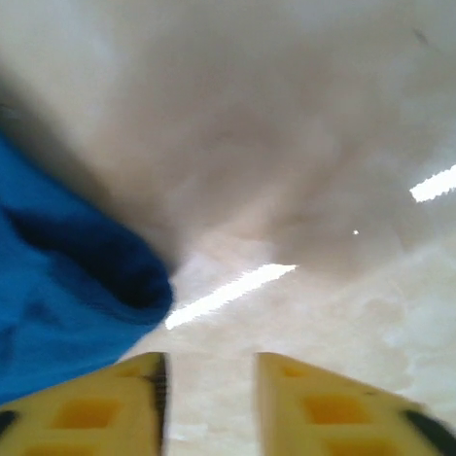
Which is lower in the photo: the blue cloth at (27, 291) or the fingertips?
In the photo, the fingertips appear lower than the blue cloth at (27, 291).
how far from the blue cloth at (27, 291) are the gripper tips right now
It's 0.064 m.
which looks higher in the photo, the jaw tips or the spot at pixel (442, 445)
In the photo, the jaw tips appear higher than the spot at pixel (442, 445).
